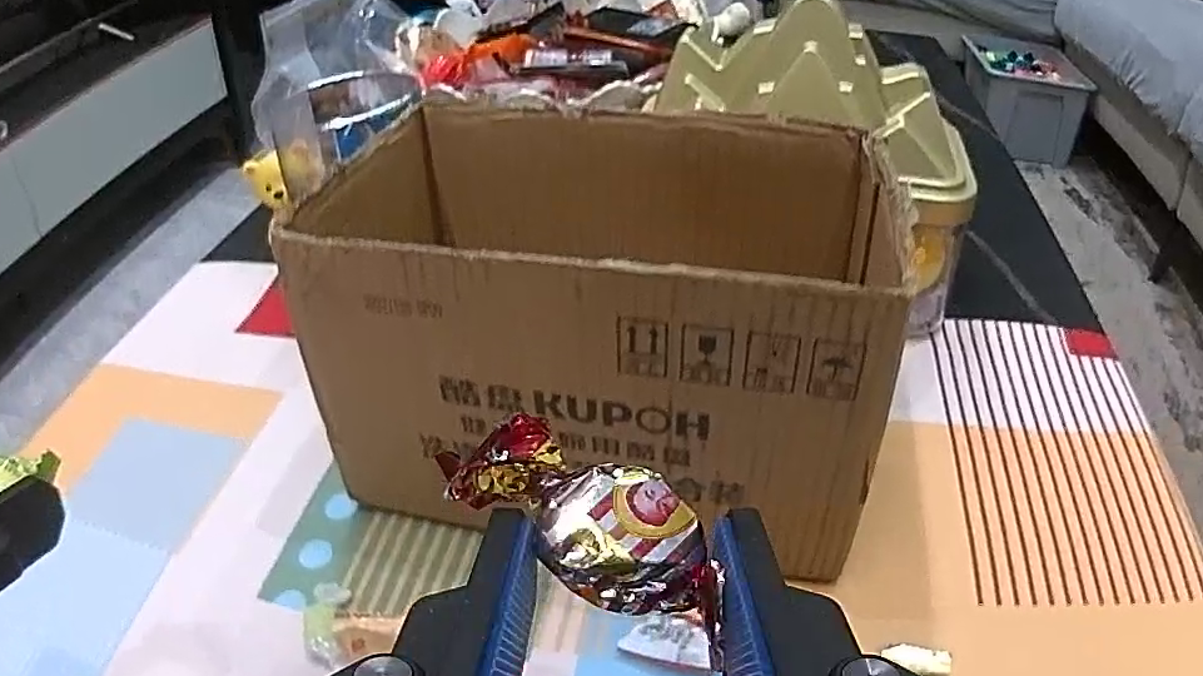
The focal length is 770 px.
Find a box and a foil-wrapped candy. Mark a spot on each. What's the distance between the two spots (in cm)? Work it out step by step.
Box: pixel (691, 288), depth ≈ 23.7 cm
Foil-wrapped candy: pixel (622, 542), depth ≈ 11.6 cm
Offset in the image plane ≈ 4.9 cm
Depth offset = 23.7 - 11.6 = 12.1 cm
Straight-line distance = √(offset in the image plane² + depth offset²) = √(4.9² + 12.1²) = 13.1 cm
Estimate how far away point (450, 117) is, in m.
0.380
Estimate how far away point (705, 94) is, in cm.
42.4
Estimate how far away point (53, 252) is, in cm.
117.0
